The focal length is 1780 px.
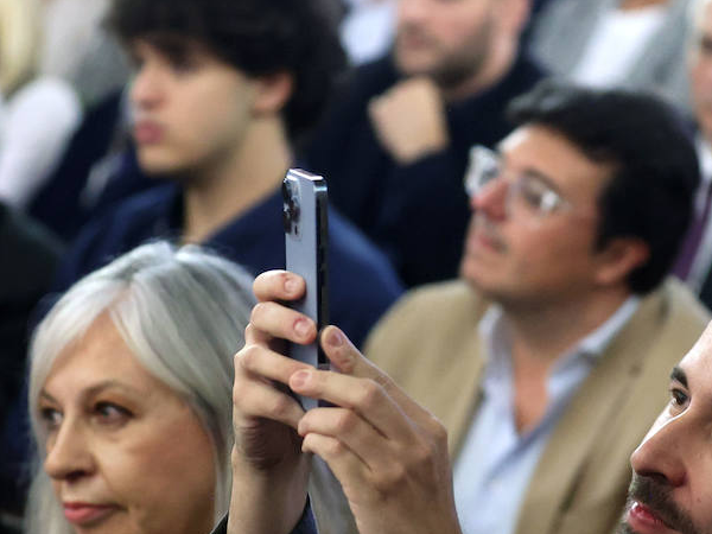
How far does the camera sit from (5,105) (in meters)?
4.89

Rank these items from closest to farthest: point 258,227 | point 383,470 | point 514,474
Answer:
point 383,470 → point 514,474 → point 258,227

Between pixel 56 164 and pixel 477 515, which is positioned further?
pixel 56 164

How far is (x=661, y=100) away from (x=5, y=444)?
115 cm

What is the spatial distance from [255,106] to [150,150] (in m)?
0.22

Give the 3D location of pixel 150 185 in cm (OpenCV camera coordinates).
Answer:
(-49, -20, 439)

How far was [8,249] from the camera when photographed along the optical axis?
3590 mm

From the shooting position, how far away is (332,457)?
49.2 inches

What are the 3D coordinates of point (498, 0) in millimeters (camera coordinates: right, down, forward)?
(354, -659, 4412)

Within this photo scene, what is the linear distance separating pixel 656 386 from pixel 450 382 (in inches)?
14.5

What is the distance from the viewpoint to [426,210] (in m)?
3.85

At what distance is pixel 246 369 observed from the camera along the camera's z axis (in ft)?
4.29

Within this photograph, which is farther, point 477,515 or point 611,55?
point 611,55

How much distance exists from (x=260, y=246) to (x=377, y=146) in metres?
1.31

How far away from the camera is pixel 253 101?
10.8 ft

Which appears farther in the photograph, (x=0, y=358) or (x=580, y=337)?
(x=0, y=358)

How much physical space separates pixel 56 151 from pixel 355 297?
2025 millimetres

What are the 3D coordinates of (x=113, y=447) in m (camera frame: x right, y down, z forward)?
(-0.26, 0.19, 1.94)

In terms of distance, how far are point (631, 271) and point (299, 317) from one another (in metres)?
1.46

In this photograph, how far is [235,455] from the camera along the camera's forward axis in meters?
1.38

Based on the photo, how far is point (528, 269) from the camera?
261 cm

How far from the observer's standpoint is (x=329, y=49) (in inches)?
134

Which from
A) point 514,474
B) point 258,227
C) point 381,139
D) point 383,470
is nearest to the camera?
point 383,470
